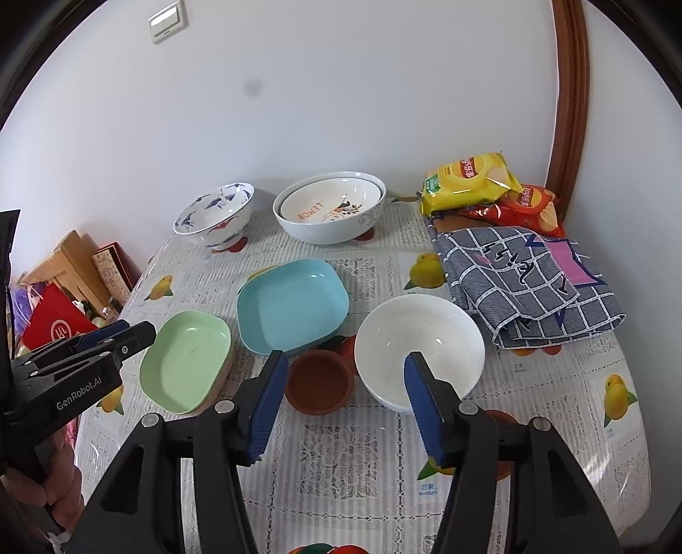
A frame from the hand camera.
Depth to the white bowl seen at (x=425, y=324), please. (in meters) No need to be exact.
approximately 0.27 m

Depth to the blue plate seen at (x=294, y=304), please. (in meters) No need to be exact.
approximately 0.35 m

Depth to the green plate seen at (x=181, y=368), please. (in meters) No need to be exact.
approximately 0.30 m

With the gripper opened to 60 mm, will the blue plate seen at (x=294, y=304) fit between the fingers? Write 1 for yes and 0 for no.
0

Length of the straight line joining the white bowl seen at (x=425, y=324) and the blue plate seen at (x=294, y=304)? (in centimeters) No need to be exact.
approximately 18 cm

